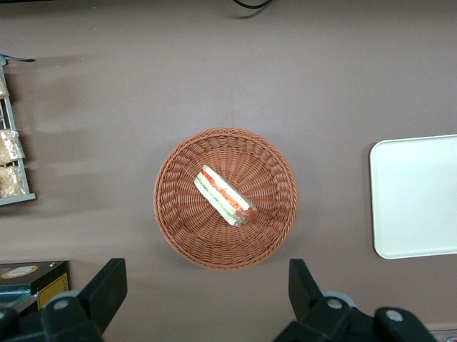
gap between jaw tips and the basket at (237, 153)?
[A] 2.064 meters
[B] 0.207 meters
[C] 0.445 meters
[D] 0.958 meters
[C] 0.445 meters
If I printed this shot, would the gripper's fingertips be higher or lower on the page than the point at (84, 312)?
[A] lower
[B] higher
[B] higher
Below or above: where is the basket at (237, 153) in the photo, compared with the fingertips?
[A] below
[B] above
[B] above
